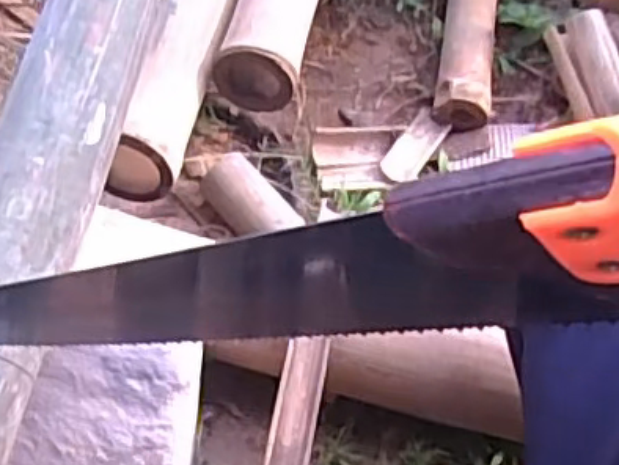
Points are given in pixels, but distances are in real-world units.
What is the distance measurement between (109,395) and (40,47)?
223mm

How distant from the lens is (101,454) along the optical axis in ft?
1.832

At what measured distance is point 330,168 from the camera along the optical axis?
33.52 inches

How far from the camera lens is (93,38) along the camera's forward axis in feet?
1.783

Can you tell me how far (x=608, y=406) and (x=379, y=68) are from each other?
55.1 cm

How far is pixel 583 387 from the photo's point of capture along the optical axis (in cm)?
47.3

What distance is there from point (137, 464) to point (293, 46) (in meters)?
0.370

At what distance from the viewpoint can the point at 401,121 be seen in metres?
0.913

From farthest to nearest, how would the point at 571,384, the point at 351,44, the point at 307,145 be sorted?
the point at 351,44, the point at 307,145, the point at 571,384

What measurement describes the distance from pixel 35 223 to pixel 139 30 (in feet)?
0.517

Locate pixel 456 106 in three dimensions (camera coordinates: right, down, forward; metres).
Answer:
(0.143, -0.124, 0.882)

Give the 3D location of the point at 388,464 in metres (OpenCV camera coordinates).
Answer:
(0.061, 0.182, 0.718)

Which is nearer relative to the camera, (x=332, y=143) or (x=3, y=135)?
(x=3, y=135)

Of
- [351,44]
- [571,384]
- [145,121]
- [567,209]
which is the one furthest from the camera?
[351,44]

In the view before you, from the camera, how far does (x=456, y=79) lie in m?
0.887

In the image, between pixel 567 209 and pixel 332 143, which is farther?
pixel 332 143

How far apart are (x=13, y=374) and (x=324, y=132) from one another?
0.458 m

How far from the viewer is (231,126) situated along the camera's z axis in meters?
0.869

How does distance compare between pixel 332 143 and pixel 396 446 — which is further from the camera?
pixel 332 143

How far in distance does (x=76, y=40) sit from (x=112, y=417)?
0.783ft

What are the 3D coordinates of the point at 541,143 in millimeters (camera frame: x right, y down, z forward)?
(65, -25, 256)

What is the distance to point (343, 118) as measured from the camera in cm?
89.4

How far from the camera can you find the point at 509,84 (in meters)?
0.946
